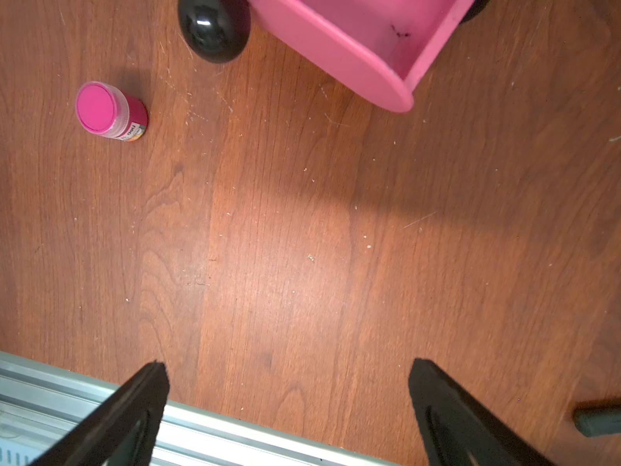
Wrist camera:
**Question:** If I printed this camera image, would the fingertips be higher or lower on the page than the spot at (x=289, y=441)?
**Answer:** higher

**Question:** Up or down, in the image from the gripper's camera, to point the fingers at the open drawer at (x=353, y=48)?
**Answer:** up

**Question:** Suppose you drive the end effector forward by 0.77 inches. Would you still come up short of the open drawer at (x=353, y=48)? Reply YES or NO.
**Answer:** YES

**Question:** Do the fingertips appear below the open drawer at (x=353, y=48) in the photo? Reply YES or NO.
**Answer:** YES

